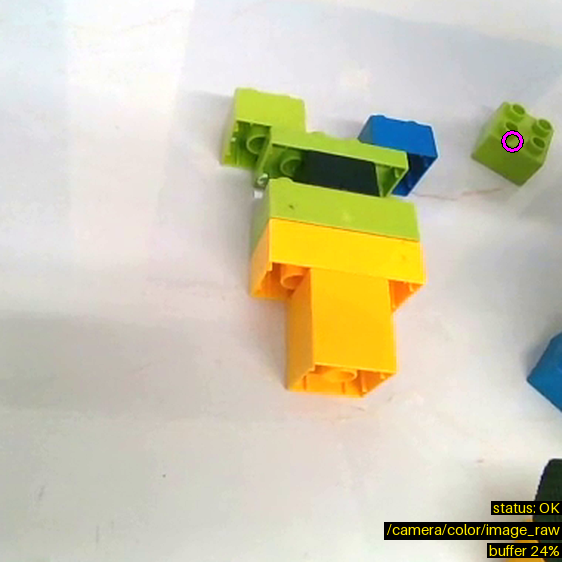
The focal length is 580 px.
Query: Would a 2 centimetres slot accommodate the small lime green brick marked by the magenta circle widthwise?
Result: no
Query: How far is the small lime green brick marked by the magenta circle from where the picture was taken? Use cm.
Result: approx. 30.0 centimetres
